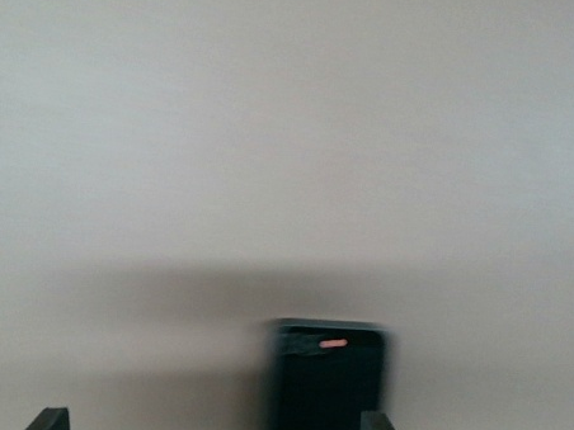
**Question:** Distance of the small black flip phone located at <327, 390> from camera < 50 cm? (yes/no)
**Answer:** yes

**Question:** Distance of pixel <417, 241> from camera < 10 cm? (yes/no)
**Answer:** no

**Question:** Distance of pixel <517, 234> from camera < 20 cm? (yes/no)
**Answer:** no

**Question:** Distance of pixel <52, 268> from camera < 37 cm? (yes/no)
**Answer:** yes

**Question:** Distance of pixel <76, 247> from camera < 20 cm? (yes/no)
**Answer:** no

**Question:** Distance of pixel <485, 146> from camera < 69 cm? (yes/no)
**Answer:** yes

